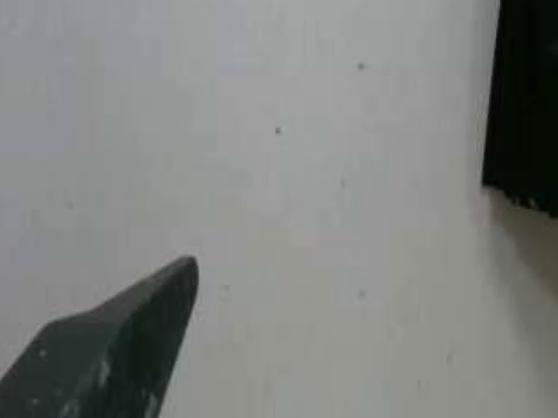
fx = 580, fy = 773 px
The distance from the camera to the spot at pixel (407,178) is 44.3 cm.
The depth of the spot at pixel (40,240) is 49.0 cm.
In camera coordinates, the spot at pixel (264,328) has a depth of 47.9 cm.
